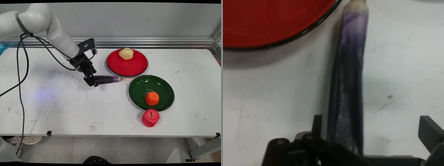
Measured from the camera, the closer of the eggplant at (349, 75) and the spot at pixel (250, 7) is the eggplant at (349, 75).
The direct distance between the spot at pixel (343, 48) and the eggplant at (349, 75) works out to 0.028m.
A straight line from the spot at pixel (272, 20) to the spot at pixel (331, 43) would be 0.070m long.
